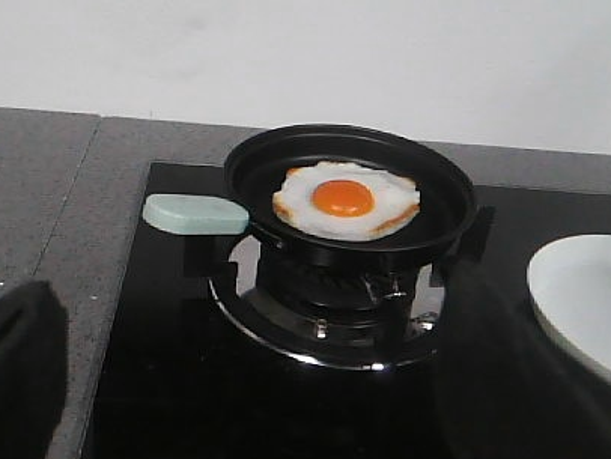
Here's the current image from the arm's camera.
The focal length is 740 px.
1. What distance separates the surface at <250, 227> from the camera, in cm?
43.8 cm
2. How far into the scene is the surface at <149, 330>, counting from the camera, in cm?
46.6 cm
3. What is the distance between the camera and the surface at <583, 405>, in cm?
8.4 cm
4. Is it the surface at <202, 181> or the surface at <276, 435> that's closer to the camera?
the surface at <276, 435>
